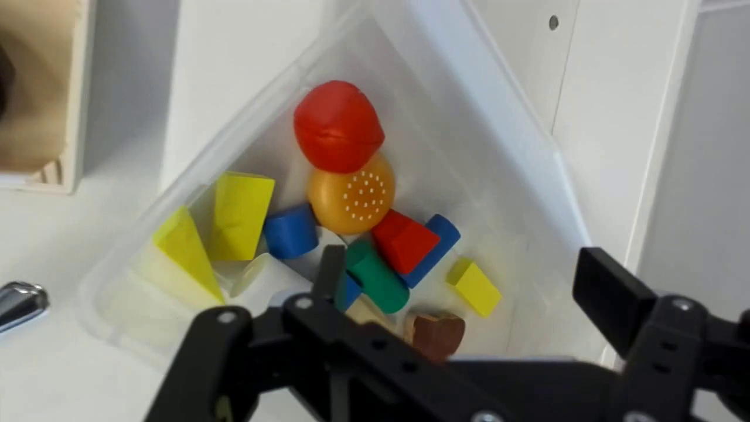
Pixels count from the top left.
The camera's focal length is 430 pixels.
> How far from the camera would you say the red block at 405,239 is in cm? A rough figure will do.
32
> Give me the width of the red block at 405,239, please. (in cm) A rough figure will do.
4
